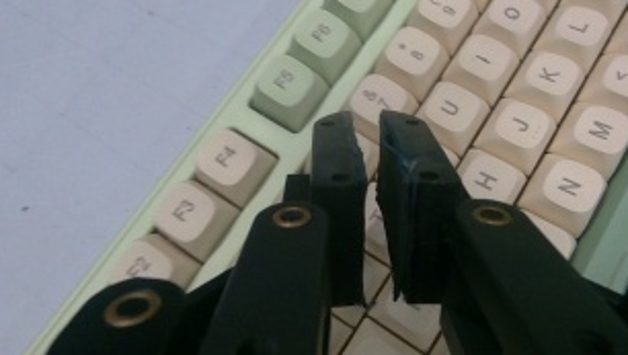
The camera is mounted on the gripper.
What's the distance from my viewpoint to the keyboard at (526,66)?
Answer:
~12.7 centimeters.
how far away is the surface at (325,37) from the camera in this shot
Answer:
~13.6 centimeters.
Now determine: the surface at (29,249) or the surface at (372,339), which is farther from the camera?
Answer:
The surface at (29,249).
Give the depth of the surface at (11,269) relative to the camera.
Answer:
~17.6 centimeters.
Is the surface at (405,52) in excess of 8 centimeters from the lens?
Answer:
Yes.
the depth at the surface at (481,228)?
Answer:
~7.3 centimeters.
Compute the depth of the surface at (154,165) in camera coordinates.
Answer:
~17.9 centimeters.
